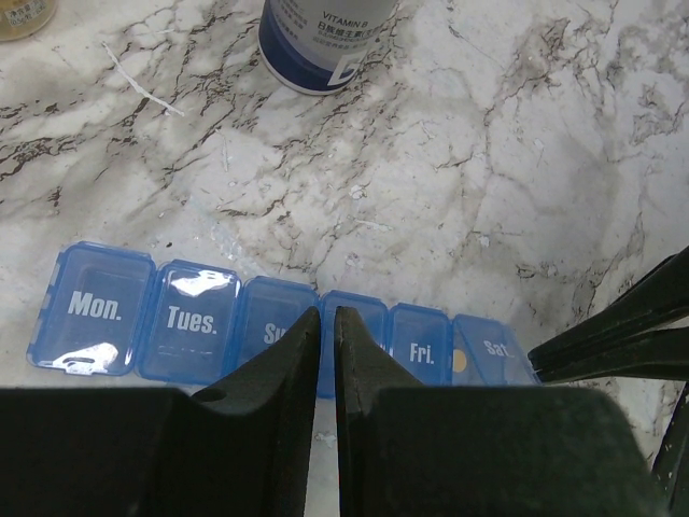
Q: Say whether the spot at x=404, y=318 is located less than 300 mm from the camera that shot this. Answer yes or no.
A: Yes
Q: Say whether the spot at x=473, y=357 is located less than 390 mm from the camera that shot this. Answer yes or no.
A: Yes
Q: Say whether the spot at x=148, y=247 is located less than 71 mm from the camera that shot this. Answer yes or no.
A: No
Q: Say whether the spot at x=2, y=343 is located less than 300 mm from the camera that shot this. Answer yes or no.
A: Yes
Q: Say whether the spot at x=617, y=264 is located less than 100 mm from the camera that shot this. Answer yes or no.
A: No
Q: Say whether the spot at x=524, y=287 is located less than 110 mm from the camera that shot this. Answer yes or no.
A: No
